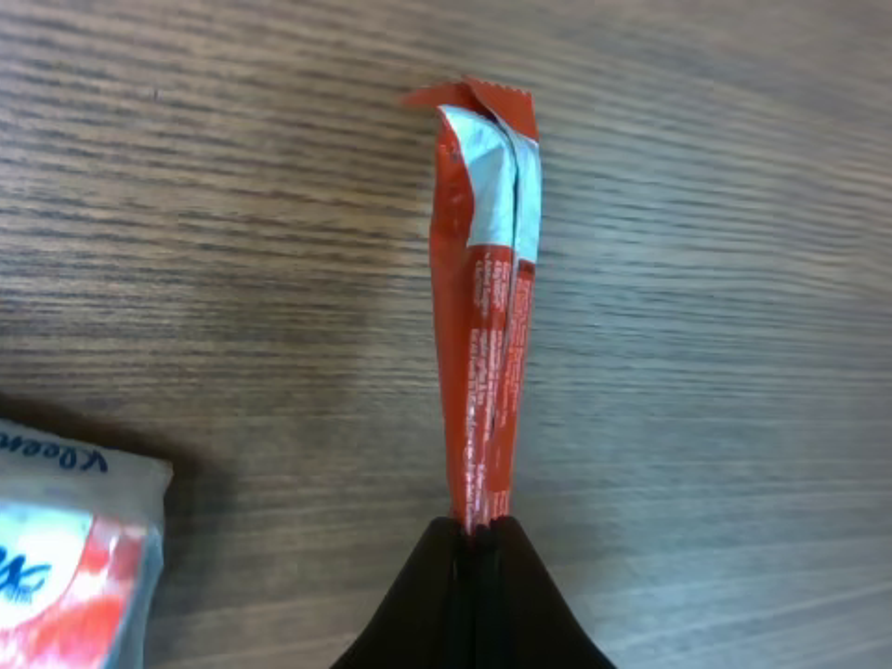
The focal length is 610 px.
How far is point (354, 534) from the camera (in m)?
0.147
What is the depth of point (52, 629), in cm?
9.9
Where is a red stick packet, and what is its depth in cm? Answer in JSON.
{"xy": [485, 222], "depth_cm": 9.4}
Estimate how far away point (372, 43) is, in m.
0.116
